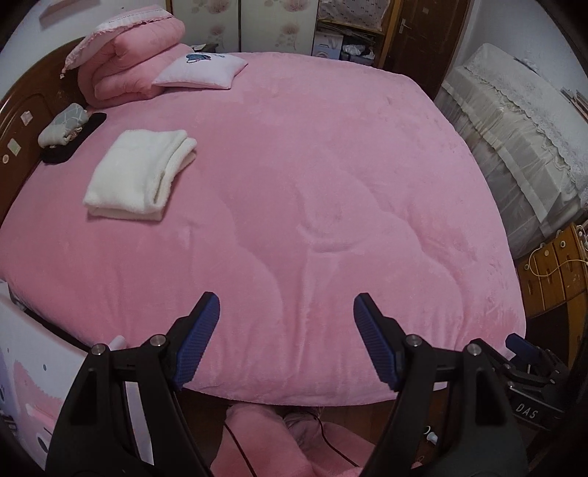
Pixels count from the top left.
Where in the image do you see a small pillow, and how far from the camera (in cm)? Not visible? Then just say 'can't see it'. x=202, y=72, 84.0cm
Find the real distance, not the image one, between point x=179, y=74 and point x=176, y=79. Approx. 3.2cm.
